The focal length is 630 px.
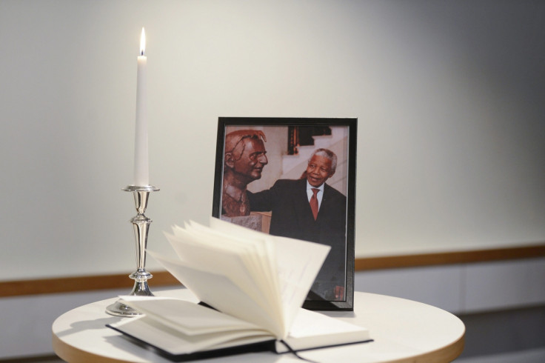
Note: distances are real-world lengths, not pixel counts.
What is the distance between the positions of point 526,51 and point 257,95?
0.92 m

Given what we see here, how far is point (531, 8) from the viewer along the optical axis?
6.45ft

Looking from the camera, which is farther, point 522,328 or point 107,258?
point 522,328

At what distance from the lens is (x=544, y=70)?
6.56 feet

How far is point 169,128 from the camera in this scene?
154 centimetres

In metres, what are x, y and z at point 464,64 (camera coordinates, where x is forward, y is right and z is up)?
(1.88, 0.57, 0.35)

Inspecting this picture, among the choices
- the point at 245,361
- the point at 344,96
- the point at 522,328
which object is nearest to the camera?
the point at 245,361

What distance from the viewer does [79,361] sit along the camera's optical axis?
80 centimetres

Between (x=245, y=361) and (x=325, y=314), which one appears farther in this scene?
(x=325, y=314)

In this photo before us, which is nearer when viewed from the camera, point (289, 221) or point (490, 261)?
point (289, 221)

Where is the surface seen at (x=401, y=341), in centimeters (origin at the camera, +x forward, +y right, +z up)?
(84, 17, -21)

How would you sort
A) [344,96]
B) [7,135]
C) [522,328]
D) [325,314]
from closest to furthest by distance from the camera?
[325,314] → [7,135] → [344,96] → [522,328]

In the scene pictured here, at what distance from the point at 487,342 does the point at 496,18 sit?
1.01m

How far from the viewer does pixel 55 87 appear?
1435 mm

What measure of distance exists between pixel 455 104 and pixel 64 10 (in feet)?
3.66

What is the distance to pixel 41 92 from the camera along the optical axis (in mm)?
1422

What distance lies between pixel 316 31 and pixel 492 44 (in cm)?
60

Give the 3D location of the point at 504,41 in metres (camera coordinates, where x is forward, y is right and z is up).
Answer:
(1.93, 0.71, 0.43)

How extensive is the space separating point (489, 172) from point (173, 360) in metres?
1.45

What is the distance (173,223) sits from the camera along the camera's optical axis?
155 cm

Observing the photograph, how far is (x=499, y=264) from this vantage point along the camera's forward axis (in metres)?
1.96

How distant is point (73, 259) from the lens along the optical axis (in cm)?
146

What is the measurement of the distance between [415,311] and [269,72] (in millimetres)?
819
